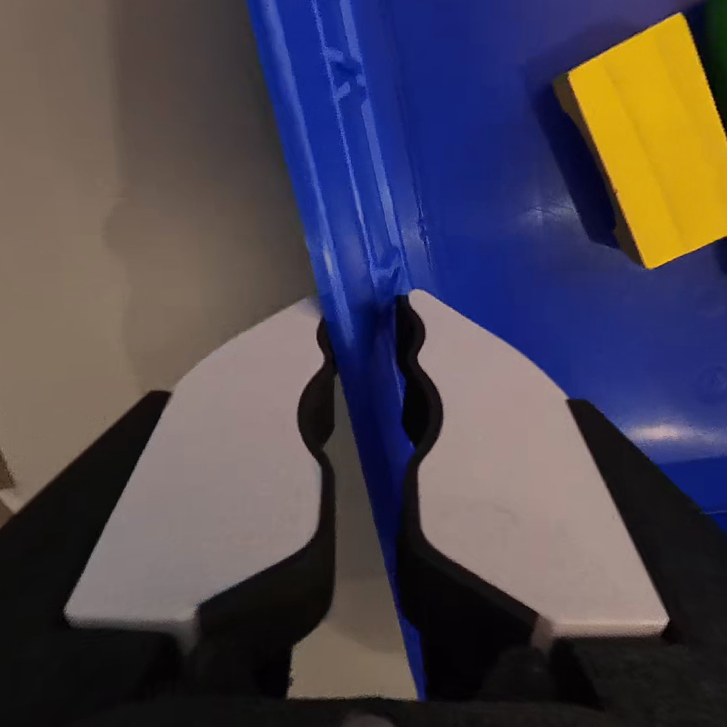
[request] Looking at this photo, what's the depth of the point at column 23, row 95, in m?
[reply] Roughly 0.206 m from the viewpoint.
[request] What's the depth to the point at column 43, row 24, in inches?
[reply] 7.7 in.
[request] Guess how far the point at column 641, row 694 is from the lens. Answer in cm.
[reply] Depth: 5.9 cm.
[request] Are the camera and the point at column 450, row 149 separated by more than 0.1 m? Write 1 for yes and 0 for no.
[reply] 1
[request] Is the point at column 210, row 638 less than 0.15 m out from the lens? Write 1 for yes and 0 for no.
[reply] 1
